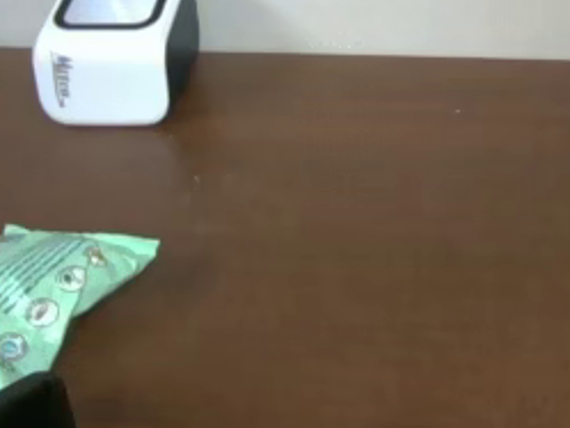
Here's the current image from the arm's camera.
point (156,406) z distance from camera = 13.3 inches.
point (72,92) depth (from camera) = 21.2 inches.
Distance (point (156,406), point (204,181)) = 6.9 inches.
